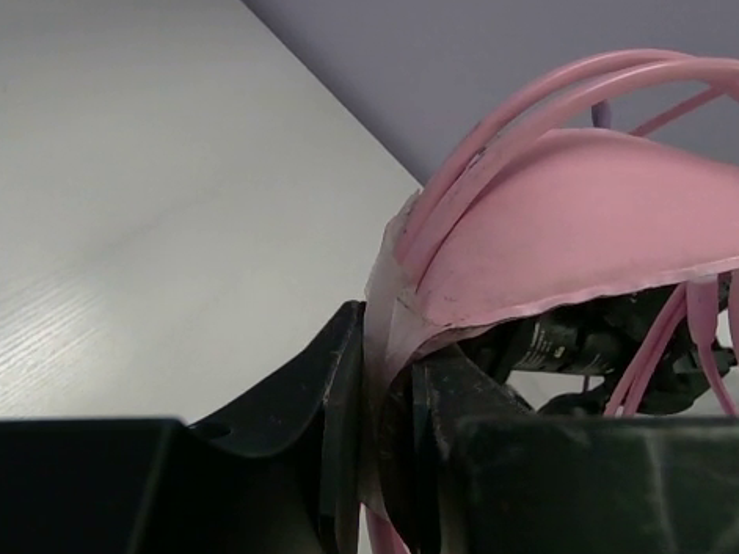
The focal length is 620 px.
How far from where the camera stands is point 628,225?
10.9 centimetres

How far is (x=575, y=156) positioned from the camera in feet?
0.398

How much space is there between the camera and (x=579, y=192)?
0.115 m

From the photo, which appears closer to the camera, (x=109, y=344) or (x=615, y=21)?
(x=109, y=344)

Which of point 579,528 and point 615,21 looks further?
point 615,21

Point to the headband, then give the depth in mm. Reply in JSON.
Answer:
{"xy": [598, 215], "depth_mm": 111}

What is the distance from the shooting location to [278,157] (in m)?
0.721

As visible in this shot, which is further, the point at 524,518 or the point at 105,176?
the point at 105,176

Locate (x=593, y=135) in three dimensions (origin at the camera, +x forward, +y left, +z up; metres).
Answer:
(0.126, -0.048, 0.030)

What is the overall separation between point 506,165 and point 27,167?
52.5 centimetres

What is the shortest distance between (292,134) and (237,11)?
0.692 ft

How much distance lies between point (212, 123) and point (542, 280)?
641mm

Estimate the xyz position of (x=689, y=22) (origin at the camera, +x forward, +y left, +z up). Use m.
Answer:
(0.627, -0.348, 0.276)

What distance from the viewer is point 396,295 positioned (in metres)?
0.113

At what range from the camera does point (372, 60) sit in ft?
2.700

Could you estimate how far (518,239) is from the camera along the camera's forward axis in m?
0.111

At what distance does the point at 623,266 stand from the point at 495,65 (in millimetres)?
708

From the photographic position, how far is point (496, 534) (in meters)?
0.031
